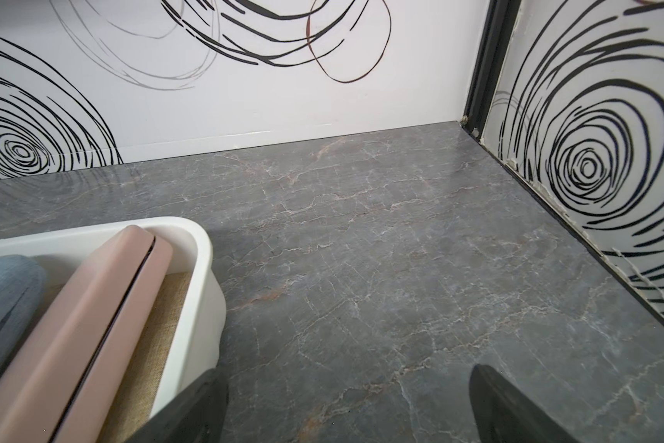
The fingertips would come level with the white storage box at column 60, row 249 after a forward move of 95 millimeters.
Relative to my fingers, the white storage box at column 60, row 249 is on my left.
